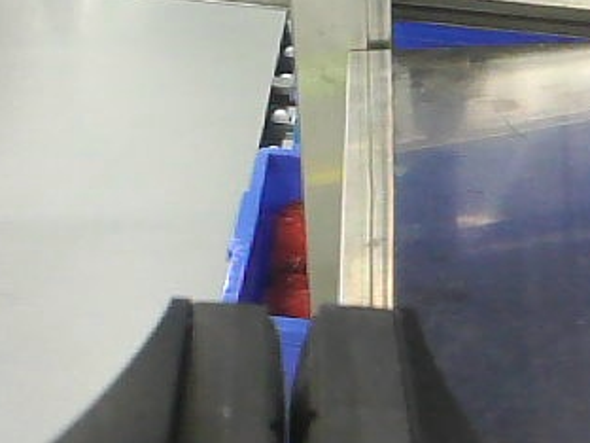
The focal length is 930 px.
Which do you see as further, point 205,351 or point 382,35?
point 382,35

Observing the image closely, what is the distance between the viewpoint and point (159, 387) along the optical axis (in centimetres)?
9.7

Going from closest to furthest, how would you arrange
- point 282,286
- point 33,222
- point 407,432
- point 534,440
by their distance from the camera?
1. point 407,432
2. point 534,440
3. point 282,286
4. point 33,222

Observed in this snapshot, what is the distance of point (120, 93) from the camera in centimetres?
245.0

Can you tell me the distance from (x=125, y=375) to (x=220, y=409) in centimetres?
1.4

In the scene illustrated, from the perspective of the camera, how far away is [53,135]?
223.1 cm

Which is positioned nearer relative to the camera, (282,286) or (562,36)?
(562,36)

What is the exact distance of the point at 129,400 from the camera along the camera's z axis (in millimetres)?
95

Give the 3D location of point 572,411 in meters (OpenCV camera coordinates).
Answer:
(0.090, 0.061, 0.311)

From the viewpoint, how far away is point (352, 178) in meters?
0.464

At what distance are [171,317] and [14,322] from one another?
1539 millimetres

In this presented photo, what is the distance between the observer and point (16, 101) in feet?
7.943

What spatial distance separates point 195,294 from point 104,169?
549 millimetres

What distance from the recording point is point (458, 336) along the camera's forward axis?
34.5cm

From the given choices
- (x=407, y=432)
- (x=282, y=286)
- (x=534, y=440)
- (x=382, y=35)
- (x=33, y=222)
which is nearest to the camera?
(x=407, y=432)

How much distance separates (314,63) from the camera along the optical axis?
60.6 centimetres

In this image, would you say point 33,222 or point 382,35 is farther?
point 33,222

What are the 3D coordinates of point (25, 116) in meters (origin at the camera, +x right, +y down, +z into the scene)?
(-0.682, -0.266, 2.330)

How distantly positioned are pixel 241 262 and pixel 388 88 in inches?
16.81

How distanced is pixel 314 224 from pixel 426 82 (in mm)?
130

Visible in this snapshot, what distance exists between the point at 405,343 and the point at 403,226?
0.311 metres

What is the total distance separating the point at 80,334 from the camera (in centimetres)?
154.9

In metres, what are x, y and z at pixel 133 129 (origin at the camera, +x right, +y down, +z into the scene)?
(-0.392, -0.223, 2.238)
